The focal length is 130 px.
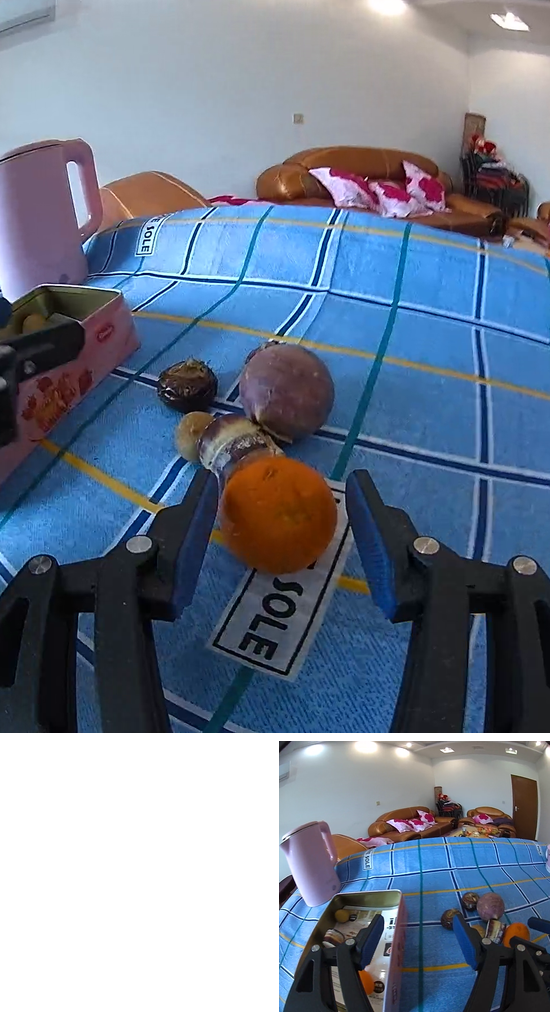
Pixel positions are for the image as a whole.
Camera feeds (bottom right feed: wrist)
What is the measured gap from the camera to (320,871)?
0.864 ft

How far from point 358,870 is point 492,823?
3.286 m

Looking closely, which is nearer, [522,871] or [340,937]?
[340,937]

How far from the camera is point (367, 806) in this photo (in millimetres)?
2099

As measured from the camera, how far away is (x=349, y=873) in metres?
0.371

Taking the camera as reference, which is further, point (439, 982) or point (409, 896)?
point (409, 896)

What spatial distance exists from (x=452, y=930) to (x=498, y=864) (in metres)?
0.257

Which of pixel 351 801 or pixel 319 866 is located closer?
pixel 319 866

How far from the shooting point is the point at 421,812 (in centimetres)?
281.6

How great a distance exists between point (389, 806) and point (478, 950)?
9.789 ft

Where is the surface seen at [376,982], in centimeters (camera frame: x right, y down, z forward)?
(-5.2, 13.7, 12.0)

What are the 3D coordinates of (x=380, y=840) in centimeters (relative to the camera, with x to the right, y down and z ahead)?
(-37.4, -39.6, 132.9)

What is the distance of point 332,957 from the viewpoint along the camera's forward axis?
0.180ft

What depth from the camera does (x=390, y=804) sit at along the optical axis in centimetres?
248.9

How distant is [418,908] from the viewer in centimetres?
23.1

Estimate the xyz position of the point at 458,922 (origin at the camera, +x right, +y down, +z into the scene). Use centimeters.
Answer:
(3.7, 3.7, 9.7)

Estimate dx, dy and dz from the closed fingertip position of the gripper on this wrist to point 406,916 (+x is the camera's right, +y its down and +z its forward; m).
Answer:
(-0.017, 0.024, 0.074)

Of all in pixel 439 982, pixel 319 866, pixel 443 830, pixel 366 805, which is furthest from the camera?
pixel 443 830

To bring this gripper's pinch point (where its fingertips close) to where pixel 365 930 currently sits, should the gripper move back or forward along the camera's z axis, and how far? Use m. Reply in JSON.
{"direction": "back", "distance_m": 0.045}

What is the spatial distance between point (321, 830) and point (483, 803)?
4166mm

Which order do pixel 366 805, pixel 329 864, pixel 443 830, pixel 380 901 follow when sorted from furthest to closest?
1. pixel 443 830
2. pixel 366 805
3. pixel 329 864
4. pixel 380 901

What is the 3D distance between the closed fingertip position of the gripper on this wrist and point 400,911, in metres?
0.054

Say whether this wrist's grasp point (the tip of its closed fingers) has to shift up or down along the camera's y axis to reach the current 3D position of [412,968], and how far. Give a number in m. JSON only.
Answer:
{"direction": "down", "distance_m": 0.079}

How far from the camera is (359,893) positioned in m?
0.219

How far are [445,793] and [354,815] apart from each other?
310.9cm

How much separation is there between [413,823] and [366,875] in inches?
87.14

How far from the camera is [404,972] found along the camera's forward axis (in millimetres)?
132
